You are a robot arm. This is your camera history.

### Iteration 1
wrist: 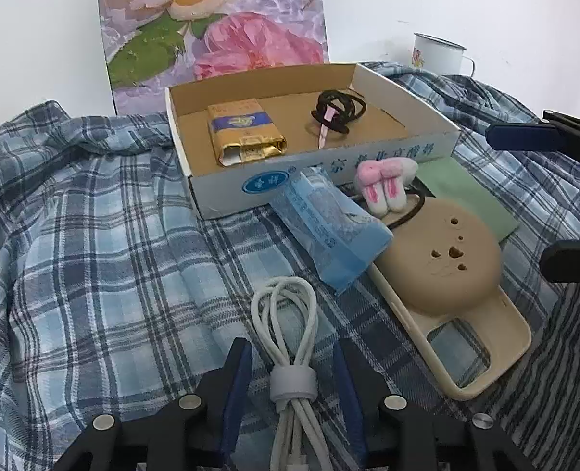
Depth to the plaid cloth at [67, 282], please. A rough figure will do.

149 millimetres

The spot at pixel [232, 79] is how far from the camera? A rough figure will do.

292 millimetres

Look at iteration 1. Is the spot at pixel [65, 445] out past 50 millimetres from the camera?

yes

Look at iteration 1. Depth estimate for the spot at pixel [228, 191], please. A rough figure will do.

182 millimetres


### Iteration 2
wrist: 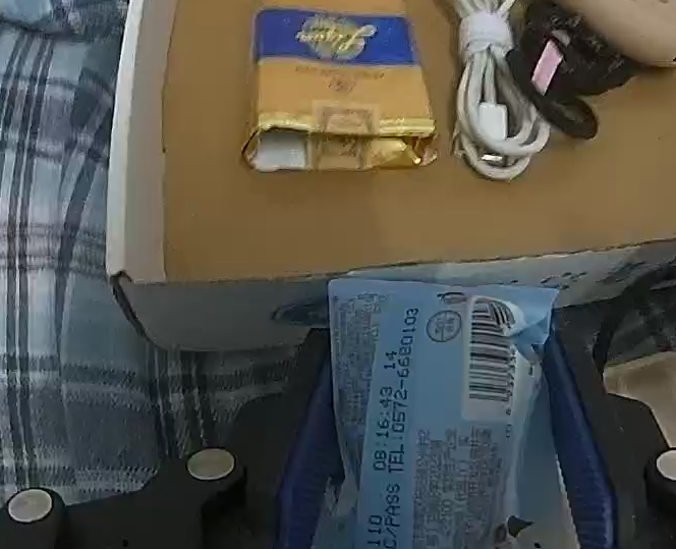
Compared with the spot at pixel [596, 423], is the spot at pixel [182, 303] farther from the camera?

yes

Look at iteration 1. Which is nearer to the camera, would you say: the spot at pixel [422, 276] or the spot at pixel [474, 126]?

the spot at pixel [422, 276]

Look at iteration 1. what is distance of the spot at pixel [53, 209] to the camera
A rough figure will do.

185 millimetres

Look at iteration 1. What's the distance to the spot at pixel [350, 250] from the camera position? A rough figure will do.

136 millimetres

